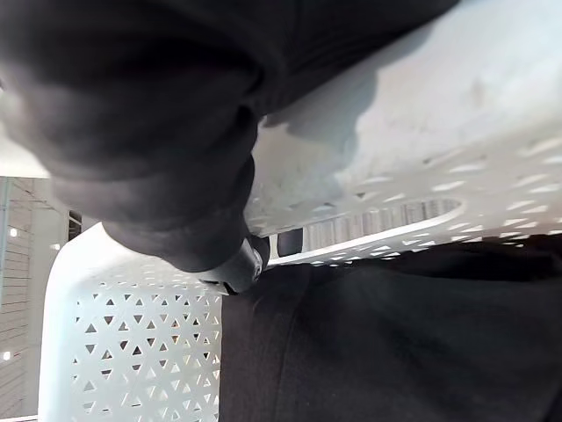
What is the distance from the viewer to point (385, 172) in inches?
2.56

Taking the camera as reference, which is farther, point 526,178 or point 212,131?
point 526,178

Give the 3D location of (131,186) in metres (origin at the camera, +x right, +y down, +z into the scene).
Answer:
(-0.026, -0.006, 0.049)

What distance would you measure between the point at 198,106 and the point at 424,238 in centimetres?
13.2

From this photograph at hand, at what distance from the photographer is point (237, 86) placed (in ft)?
0.15

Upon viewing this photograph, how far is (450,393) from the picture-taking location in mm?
136

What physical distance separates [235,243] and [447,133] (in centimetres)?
5.9

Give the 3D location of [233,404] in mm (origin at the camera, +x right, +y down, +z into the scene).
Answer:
(-28, 124, 181)

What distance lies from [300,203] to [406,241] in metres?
0.09

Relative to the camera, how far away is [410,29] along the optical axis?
1.97 inches

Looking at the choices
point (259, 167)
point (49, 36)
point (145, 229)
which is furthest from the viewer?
point (259, 167)

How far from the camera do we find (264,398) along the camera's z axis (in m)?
0.16

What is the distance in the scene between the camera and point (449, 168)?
64 millimetres

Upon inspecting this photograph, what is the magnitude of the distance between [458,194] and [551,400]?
0.13 metres

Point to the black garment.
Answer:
(386,344)

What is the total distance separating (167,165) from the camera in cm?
4.7

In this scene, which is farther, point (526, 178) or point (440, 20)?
point (526, 178)

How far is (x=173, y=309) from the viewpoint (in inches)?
7.96
